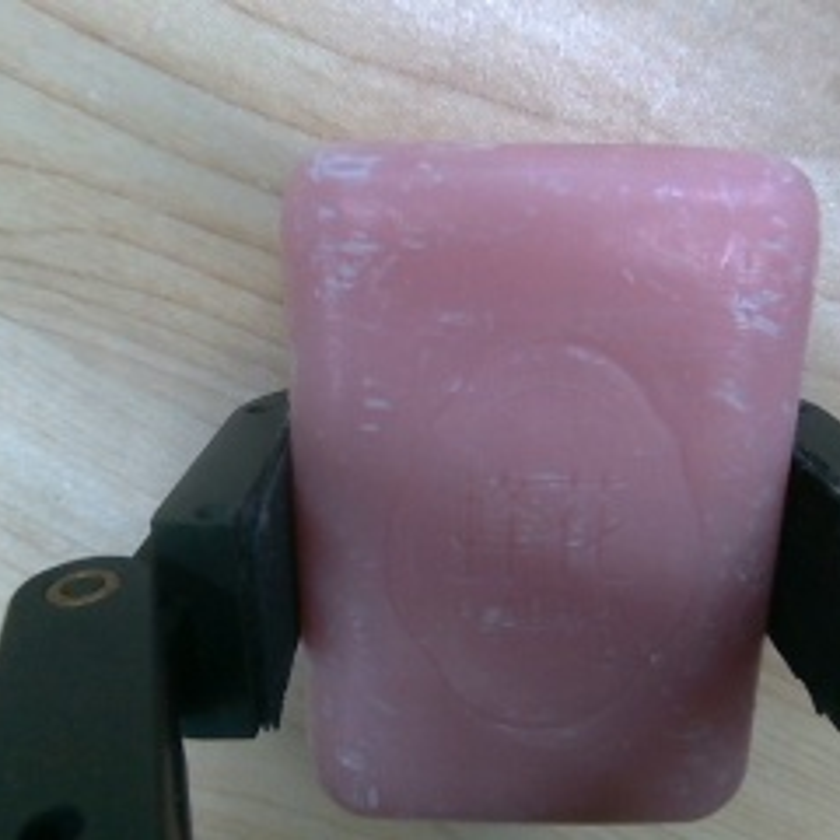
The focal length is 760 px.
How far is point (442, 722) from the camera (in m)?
0.076
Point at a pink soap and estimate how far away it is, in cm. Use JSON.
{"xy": [547, 292], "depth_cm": 6.4}
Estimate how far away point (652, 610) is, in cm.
7.3
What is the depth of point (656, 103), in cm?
9.5
